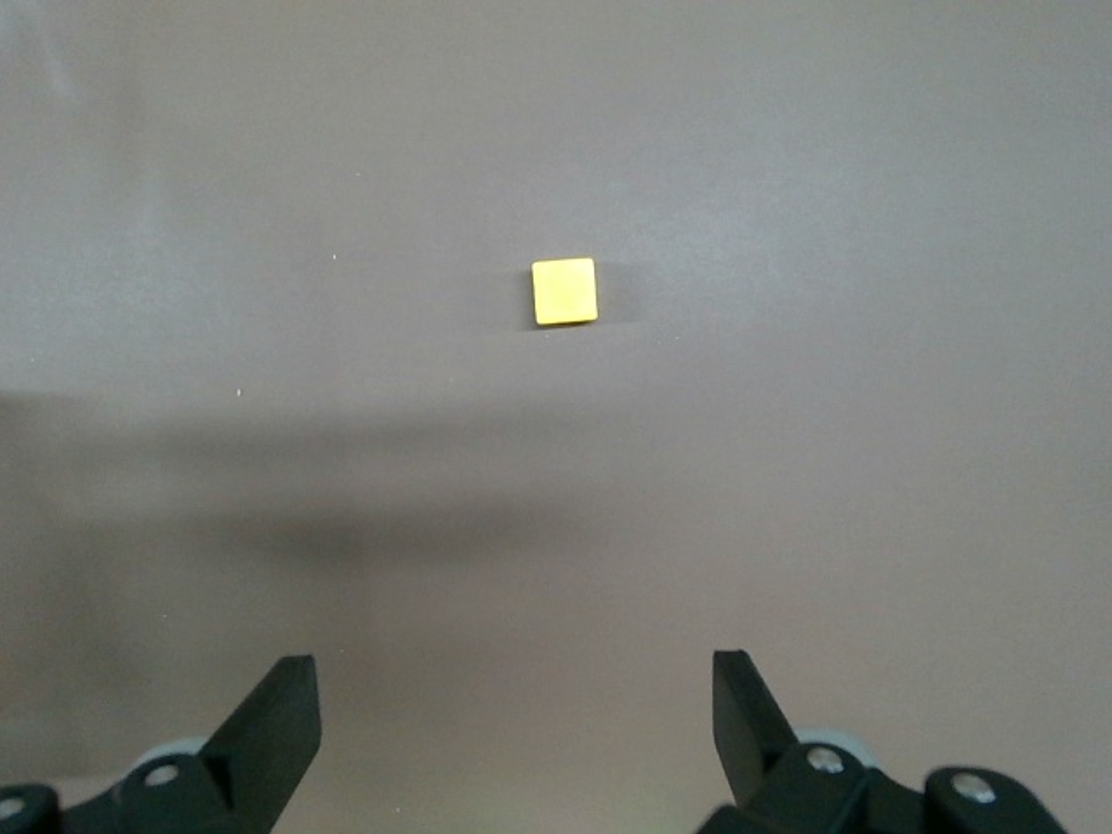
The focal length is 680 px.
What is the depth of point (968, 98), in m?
0.552
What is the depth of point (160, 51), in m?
0.580
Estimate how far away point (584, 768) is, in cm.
65.9
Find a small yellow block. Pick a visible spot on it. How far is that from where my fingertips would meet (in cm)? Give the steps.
Where the fingertips would meet: pixel (516, 664), depth ≈ 16.4 cm
Small yellow block: pixel (565, 299), depth ≈ 55.3 cm
Ahead = object depth − fingertip depth = 55.3 − 16.4 = 38.9 cm
Right of the fingertips ≈ 1.5 cm
Down from the fingertips ≈ -15.8 cm
Distance = √(ahead² + right² + down²) = √(38.9² + 1.5² + (-15.8)²) = 42.0 cm
